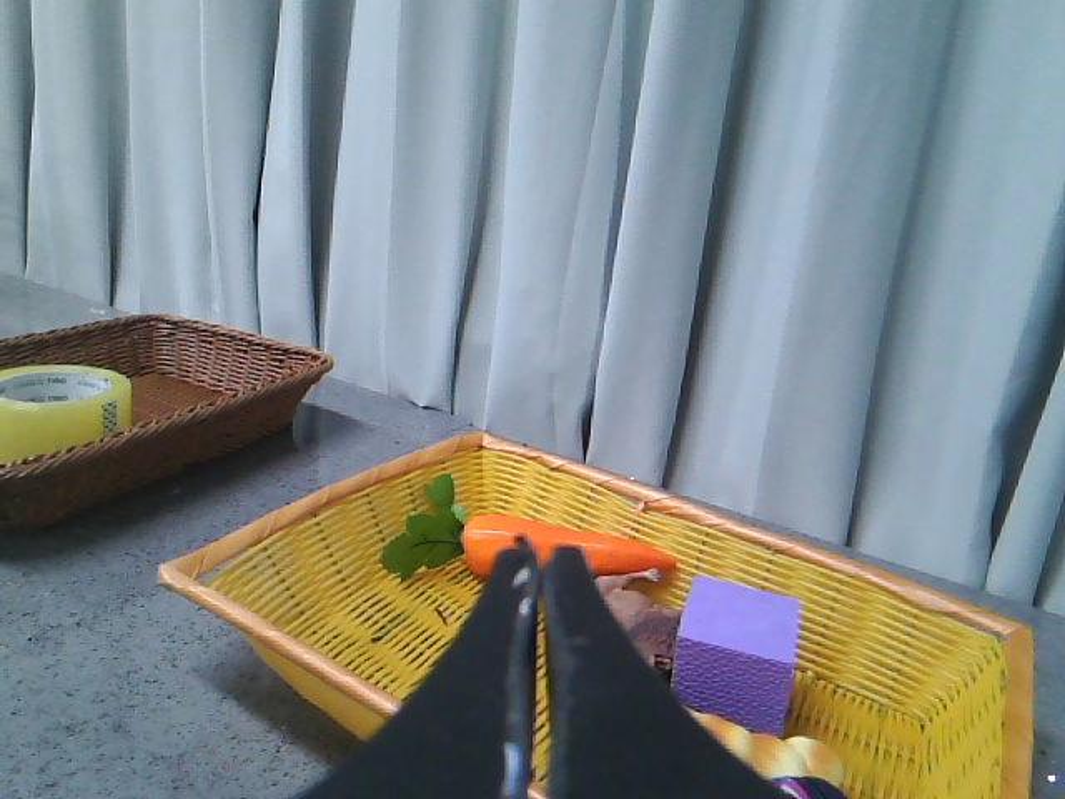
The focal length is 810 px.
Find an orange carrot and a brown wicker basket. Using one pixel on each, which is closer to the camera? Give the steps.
Orange carrot: pixel (490, 533), depth ≈ 53.6 cm
Brown wicker basket: pixel (208, 411), depth ≈ 61.0 cm
Comparison: 53.6 < 61.0
Closer to the camera: orange carrot
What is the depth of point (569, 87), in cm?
69.5
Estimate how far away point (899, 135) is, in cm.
60.7
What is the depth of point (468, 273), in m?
0.82
